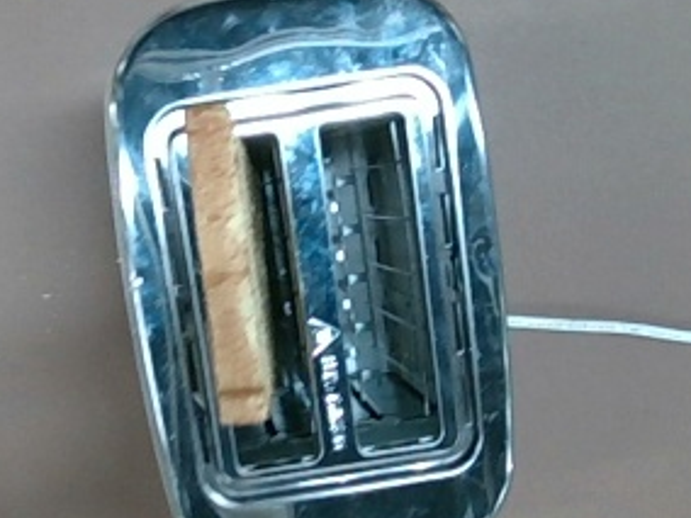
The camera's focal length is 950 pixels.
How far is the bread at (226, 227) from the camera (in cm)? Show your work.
True span ≈ 11.4 cm
Endpoints: (210, 103), (252, 423)
Apparent span = √((252 - 210)² + (423 - 103)²) = 323 px
Distance = focal length · true span / apparent span = 950 · 11.4 / 323 = 33.5 cm
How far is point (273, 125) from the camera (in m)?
0.371
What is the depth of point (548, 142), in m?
0.551
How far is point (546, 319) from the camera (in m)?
0.570
